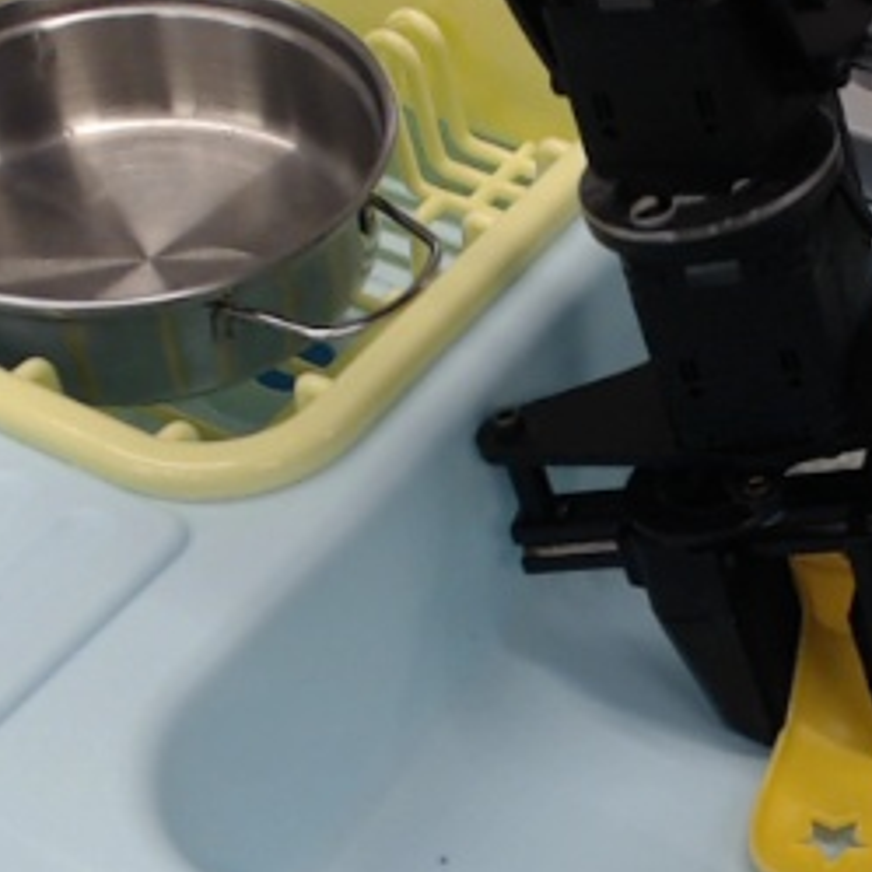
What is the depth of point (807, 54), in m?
0.30
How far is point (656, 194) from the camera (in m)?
0.31
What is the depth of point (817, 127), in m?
0.32
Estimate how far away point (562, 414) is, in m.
0.36
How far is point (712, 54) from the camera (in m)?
0.29
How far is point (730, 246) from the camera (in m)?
0.30
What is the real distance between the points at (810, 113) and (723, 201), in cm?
2.2
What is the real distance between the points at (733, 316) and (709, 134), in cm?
3.1
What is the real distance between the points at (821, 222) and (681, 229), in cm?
2.9
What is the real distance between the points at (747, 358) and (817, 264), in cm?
1.8
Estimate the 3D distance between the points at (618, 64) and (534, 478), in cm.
8.6
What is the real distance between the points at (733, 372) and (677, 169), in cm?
3.6
